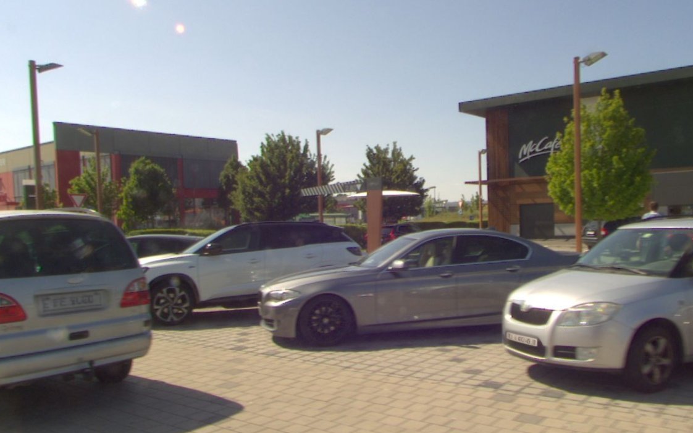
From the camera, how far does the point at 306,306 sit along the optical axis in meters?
7.67

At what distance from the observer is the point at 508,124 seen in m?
41.6

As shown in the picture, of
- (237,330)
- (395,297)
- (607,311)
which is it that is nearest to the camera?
(607,311)

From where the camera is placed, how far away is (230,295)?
10276mm

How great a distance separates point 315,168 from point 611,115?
18456mm

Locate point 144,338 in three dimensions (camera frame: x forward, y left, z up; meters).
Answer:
(5.70, 1.89, -1.11)

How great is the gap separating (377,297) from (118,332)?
3.40m

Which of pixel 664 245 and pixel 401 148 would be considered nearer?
pixel 664 245

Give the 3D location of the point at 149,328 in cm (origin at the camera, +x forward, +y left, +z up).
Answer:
(580, 188, -103)

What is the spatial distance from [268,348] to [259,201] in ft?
81.9

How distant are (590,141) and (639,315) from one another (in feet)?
45.6

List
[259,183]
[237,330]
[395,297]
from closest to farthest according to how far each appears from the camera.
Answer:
[395,297] < [237,330] < [259,183]

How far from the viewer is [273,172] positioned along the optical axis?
3225 cm

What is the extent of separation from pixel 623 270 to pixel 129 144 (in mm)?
67903

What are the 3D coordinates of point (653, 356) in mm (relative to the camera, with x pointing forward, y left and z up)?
(5104, -2642, -1151)

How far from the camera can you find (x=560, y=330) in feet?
17.4

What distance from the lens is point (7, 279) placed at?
4.89 m

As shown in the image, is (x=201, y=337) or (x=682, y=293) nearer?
(x=682, y=293)

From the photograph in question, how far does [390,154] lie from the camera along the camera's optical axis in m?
41.0

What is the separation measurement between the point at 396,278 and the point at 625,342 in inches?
132

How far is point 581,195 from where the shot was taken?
665 inches

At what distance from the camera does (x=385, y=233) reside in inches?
1103
